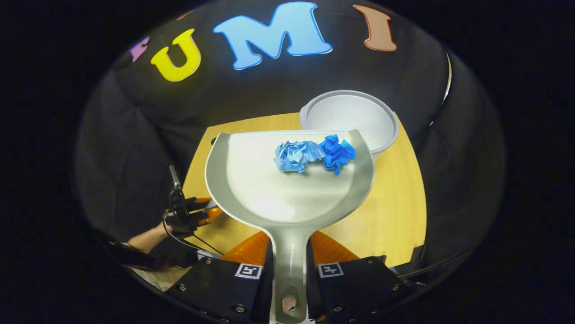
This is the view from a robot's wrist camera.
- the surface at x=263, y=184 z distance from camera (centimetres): 16.9
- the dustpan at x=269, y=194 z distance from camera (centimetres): 16.4
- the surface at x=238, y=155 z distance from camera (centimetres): 18.4
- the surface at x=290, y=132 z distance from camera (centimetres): 18.6
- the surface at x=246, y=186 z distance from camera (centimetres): 16.8
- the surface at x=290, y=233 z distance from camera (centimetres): 11.6
